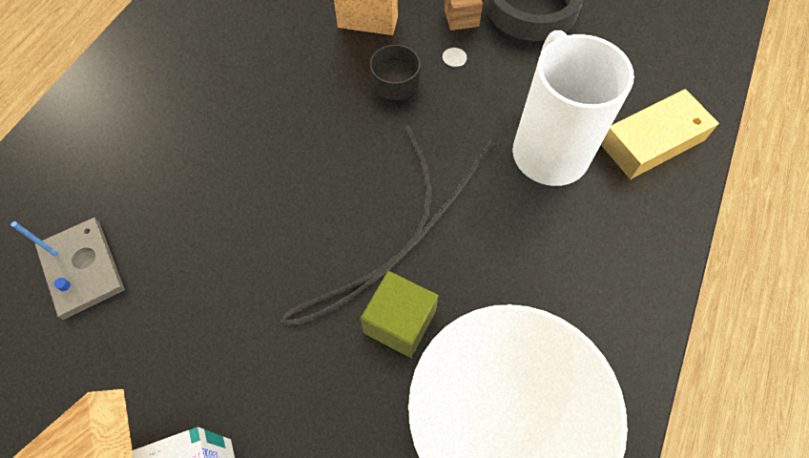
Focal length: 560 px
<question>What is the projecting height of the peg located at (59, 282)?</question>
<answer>approx. 0.7 cm</answer>
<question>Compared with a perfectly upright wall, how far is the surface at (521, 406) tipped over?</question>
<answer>approx. 90 degrees</answer>
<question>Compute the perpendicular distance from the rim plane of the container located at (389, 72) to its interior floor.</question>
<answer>approx. 2.0 cm</answer>
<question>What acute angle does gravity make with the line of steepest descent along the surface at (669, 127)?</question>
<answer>approx. 90 degrees</answer>
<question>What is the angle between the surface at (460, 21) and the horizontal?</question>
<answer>approx. 90 degrees</answer>
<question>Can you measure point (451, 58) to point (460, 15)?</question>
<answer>approx. 4.5 cm</answer>
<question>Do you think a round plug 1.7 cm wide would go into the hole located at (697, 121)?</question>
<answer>no</answer>
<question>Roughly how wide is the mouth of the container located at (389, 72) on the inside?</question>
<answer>approx. 4.5 cm</answer>
